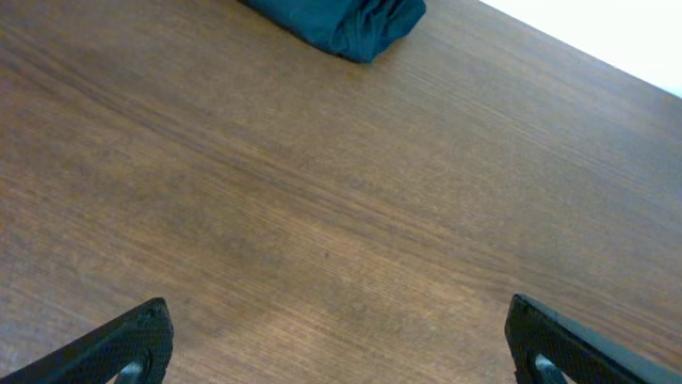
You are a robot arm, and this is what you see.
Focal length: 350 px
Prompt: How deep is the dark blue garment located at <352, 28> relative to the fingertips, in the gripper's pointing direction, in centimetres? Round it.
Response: 25 cm

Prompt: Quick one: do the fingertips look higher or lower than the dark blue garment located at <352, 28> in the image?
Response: lower

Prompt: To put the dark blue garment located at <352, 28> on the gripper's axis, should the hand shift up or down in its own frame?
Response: up

